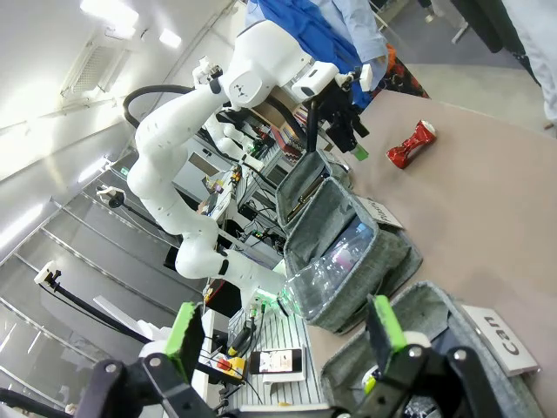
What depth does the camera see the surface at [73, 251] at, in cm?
roughly 336.2 centimetres
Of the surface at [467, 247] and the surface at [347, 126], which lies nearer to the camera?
the surface at [467, 247]
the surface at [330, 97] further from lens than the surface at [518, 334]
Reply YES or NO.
YES
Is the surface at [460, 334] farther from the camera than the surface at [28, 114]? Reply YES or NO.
NO
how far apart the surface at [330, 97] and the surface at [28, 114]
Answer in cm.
roughly 240.4 centimetres
